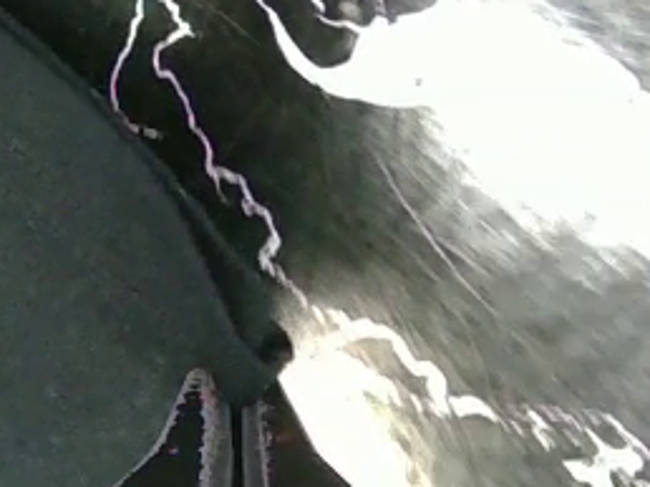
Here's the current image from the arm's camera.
The camera sees point x=462, y=324 at a depth of 16.8 cm.
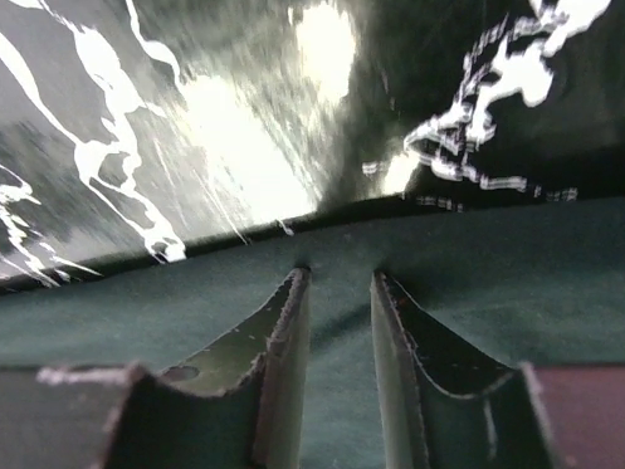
The camera sees point x=106, y=301 at a depth of 20.3 cm.
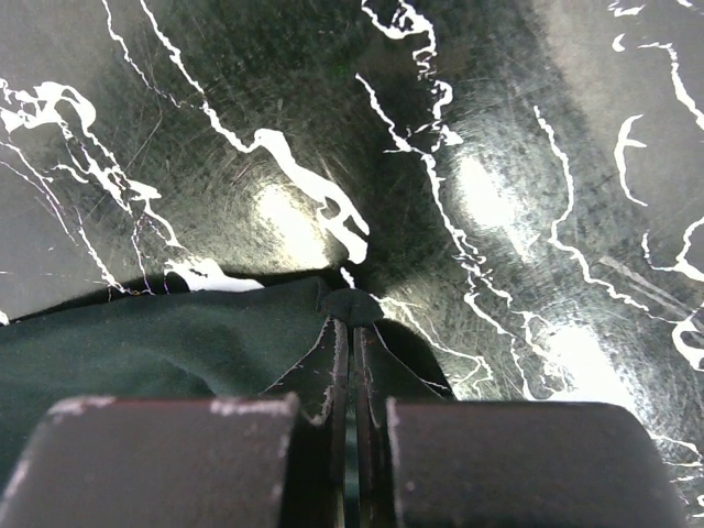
The camera sees point x=510, y=78 at a depth of 11.3 cm.
